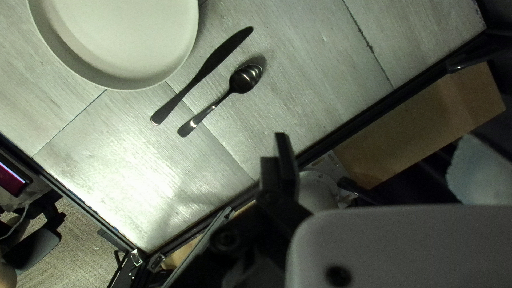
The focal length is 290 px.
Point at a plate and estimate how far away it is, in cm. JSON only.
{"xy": [120, 40], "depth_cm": 46.7}
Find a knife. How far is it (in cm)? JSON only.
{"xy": [232, 43], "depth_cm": 47.2}
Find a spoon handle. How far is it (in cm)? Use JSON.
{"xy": [189, 126], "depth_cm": 52.9}
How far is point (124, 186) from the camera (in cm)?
58.0
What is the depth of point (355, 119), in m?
0.53
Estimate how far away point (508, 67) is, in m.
0.49
